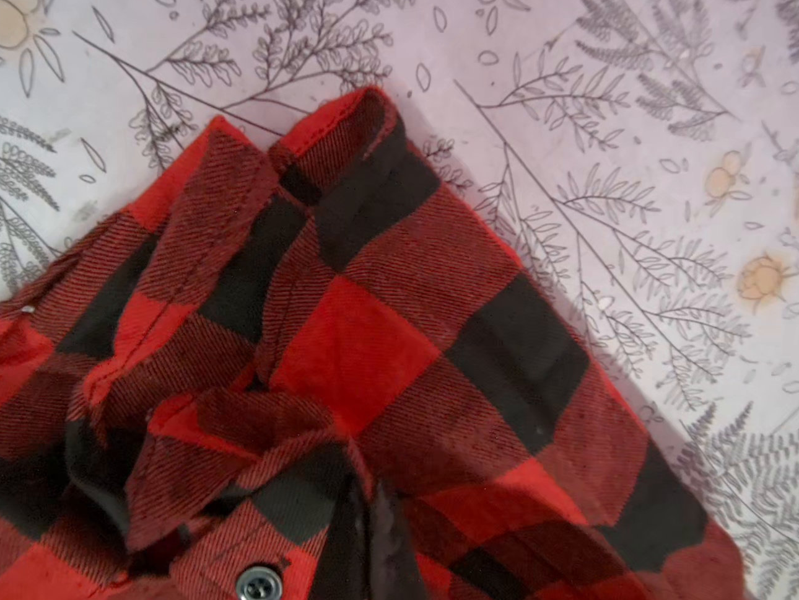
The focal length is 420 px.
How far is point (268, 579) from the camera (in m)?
0.11
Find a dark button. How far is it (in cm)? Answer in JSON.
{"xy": [258, 583], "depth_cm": 10.6}
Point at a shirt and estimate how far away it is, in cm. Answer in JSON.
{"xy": [292, 389], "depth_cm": 11.7}
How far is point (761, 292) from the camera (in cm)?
16.0
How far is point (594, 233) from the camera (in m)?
0.14
